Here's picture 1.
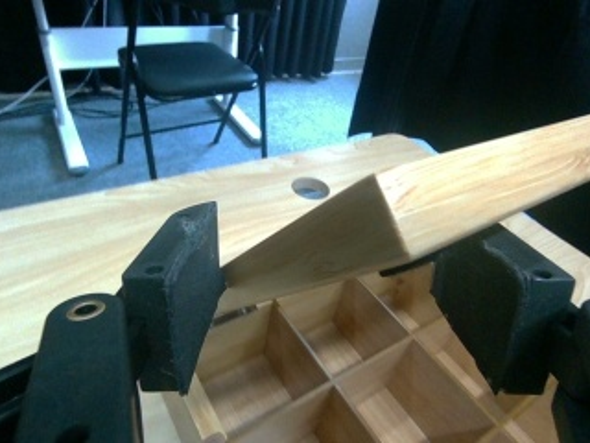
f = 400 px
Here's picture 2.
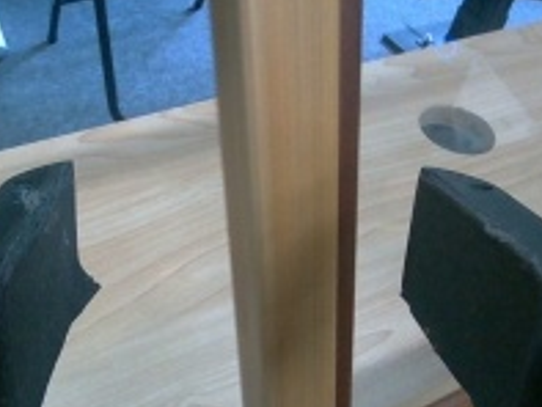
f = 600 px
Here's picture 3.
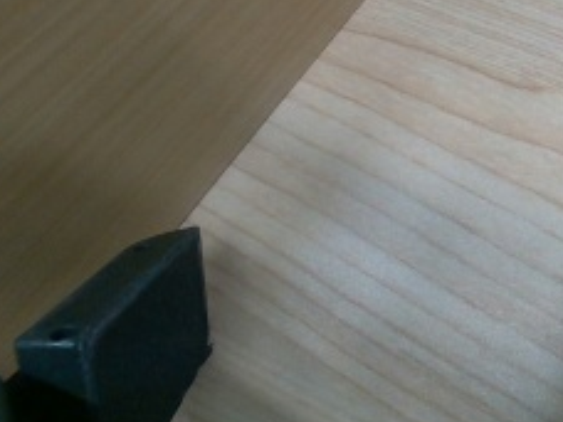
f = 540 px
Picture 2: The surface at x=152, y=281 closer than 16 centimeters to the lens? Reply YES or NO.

NO

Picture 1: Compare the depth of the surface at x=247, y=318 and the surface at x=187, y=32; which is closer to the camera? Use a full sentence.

Comparing how far the surface at x=247, y=318 and the surface at x=187, y=32 are from the camera, the nearer is the surface at x=247, y=318.

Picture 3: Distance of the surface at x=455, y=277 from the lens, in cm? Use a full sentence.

Looking through the camera, the surface at x=455, y=277 is about 11 centimeters away.

